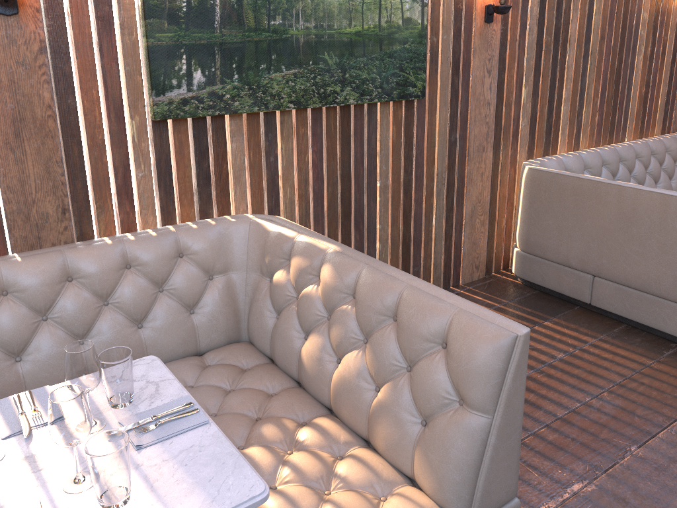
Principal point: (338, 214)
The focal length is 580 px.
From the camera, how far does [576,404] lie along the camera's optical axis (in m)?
2.80

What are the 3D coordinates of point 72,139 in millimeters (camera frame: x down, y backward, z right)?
(-322, -2504, -1139)

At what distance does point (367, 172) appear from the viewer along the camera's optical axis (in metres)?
3.48

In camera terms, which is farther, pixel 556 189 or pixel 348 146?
pixel 556 189

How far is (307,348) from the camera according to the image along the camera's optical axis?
2.37 m

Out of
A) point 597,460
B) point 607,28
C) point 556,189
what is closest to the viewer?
point 597,460

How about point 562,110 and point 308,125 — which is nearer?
point 308,125

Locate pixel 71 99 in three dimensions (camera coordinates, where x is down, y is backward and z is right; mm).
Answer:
(-485, -2467, -1128)

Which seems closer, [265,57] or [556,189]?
[265,57]

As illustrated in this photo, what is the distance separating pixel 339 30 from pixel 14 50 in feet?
5.02

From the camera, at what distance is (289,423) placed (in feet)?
7.19

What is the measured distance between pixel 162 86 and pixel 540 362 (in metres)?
2.39

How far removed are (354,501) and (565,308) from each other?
98.0 inches

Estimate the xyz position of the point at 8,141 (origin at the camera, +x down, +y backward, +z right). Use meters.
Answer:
(-0.29, -2.36, -1.33)

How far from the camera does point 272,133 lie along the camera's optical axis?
3.06 metres

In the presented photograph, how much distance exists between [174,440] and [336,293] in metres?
0.90

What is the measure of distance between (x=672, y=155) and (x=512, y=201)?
185 centimetres

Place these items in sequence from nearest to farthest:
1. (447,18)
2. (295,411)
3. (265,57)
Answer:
(295,411) < (265,57) < (447,18)

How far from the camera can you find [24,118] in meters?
2.38

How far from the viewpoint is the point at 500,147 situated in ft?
13.6

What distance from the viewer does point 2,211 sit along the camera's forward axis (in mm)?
2467

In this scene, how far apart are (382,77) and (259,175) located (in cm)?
91

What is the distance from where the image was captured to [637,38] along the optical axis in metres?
4.81
